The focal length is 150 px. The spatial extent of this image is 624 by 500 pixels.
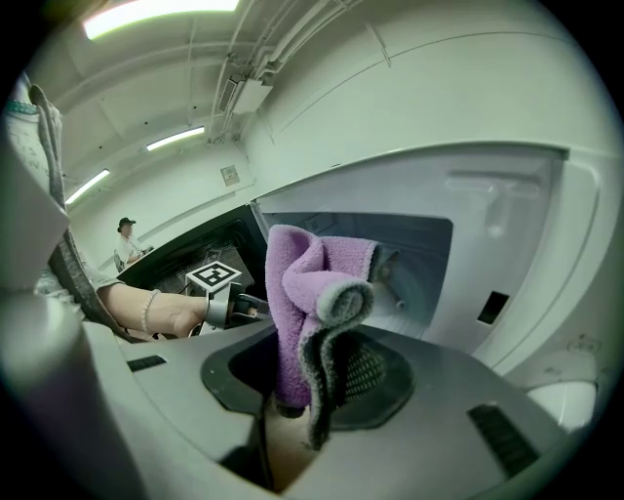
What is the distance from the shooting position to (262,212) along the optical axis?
10.59 inches

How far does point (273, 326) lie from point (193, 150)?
16.351ft

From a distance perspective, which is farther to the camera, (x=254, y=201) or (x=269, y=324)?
(x=254, y=201)

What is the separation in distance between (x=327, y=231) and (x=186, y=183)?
14.888ft

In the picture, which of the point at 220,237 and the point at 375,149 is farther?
the point at 375,149

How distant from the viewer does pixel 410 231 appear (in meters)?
0.32

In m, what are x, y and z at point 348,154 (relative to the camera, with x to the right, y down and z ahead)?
(0.492, -1.252, 1.738)

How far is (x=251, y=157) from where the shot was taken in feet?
11.88

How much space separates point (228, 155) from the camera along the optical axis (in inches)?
136.43

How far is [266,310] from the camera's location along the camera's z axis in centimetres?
20.0

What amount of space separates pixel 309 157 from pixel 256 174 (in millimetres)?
2240

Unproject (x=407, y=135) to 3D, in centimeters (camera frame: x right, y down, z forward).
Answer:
(97.5, -116.1, 112.7)

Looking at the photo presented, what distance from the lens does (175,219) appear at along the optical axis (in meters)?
3.03

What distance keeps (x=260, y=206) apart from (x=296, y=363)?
25.6 cm

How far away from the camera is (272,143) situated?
2.70 m

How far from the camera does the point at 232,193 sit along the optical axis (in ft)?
12.50

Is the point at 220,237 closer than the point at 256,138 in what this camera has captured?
Yes
